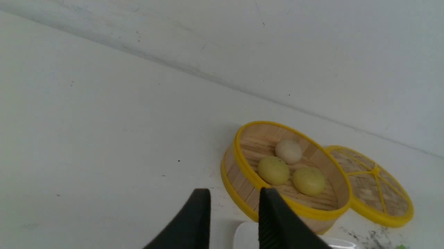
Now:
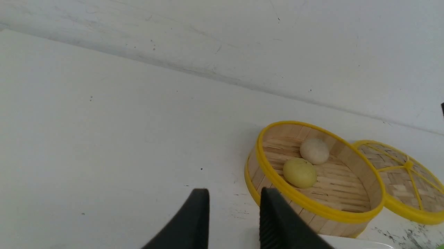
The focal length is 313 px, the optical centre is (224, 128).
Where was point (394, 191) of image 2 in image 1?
[361, 194]
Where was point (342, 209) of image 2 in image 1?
[311, 206]
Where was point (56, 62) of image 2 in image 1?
[37, 45]
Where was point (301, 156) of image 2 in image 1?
[275, 155]
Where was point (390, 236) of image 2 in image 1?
[355, 236]
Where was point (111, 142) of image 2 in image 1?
[90, 128]
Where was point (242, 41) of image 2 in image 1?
[227, 41]
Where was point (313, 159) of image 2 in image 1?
[287, 159]
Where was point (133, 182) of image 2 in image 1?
[110, 168]
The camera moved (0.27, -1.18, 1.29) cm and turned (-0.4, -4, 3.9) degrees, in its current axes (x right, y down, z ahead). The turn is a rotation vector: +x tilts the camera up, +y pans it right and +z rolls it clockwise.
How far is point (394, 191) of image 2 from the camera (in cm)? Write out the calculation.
Same point in image 1: (361, 194)
Lens distortion: small
Corrected for the turn = (361, 194) rotated by (0.4, 4, -3.9) degrees = (392, 183)
Disparity in y = 183 - 191 = -8 px, too small to triangulate
Depth ≈ 59.1 cm
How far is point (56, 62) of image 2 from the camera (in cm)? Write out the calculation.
Same point in image 1: (37, 45)
Lens distortion: small
Corrected for the turn = (37, 45) rotated by (0.4, 4, -3.9) degrees = (60, 58)
Disparity in x = 60 - 56 = 4 px, too small to triangulate
Depth ≈ 61.8 cm
